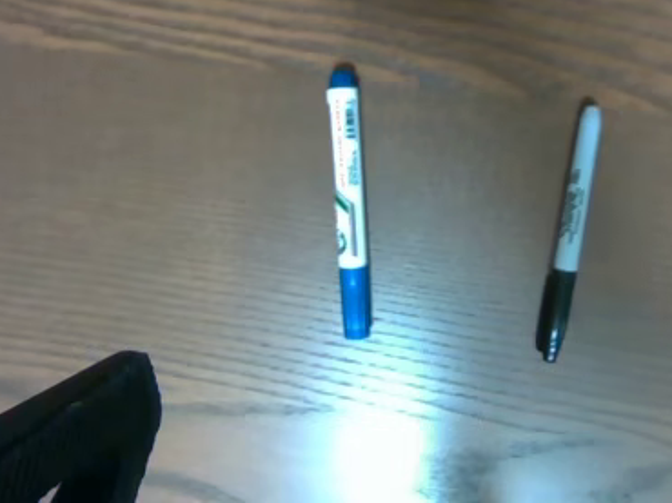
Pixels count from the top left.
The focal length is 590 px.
The marker @ (587, 140) closer than 50 cm to the fingertips? (Y/N) -> Y
